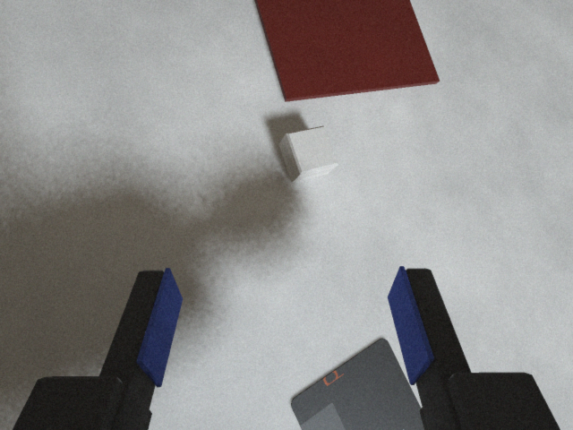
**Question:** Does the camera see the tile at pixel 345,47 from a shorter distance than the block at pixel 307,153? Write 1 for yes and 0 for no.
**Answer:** 0

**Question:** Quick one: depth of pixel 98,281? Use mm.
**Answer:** Close to 128 millimeters.

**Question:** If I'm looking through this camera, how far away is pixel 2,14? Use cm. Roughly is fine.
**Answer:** 14 centimeters from the camera.

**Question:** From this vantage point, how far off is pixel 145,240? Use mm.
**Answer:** That's 136 millimeters.

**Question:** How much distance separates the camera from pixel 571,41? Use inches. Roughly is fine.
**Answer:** Estimated at 10 inches.

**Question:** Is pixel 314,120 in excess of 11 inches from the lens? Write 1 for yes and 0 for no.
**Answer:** 0

